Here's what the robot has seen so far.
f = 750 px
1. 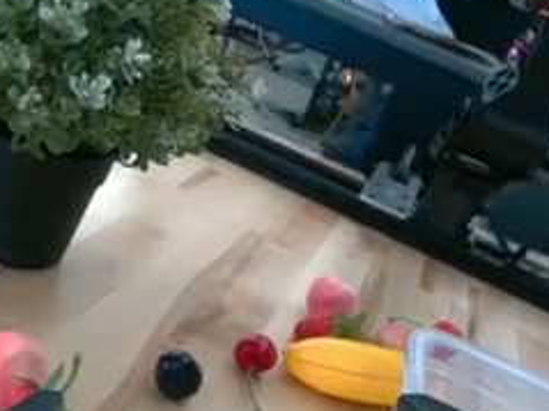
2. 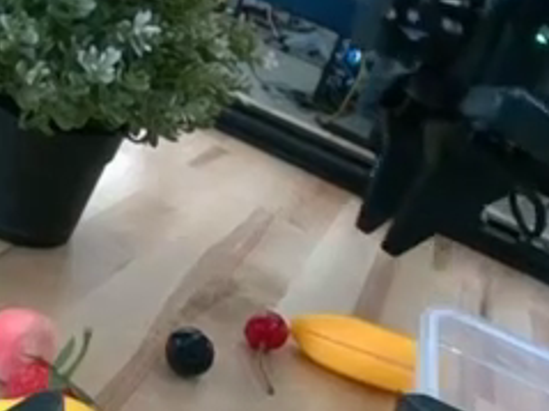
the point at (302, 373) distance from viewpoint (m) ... 0.436
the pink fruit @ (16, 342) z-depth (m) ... 0.318
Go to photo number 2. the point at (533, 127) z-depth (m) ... 0.373
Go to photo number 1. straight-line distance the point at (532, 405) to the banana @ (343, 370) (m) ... 0.121
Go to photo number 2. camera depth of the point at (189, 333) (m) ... 0.395
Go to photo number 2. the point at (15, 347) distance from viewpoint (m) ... 0.317
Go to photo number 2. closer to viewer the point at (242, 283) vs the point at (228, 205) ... point at (242, 283)
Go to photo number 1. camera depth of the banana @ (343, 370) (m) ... 0.436
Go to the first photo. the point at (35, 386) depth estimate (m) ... 0.326
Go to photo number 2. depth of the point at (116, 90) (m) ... 0.361
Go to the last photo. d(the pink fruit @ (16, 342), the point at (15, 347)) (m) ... 0.002
